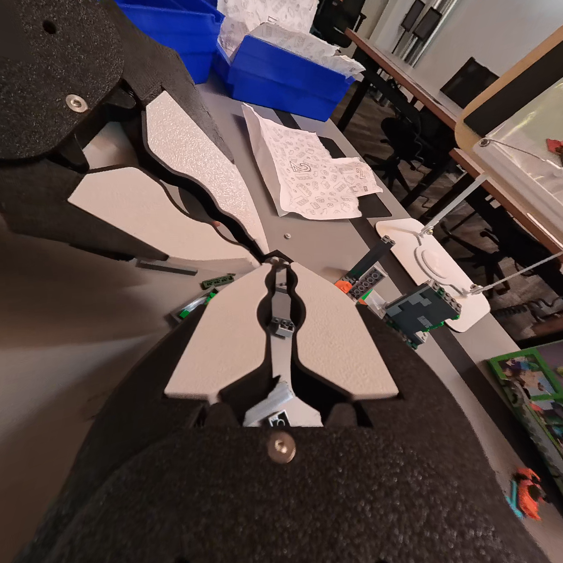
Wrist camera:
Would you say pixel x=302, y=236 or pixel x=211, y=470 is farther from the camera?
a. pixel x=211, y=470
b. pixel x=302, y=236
b
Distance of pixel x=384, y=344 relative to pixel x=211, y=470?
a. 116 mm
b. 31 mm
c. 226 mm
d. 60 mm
d
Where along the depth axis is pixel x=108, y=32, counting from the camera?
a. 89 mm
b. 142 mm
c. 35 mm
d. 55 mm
a
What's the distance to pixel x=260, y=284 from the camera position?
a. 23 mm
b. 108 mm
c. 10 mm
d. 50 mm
b
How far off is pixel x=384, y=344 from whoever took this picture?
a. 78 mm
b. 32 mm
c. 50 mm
a
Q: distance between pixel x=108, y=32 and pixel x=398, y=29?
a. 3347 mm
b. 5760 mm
b
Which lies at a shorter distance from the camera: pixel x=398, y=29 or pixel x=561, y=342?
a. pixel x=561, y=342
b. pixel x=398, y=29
a
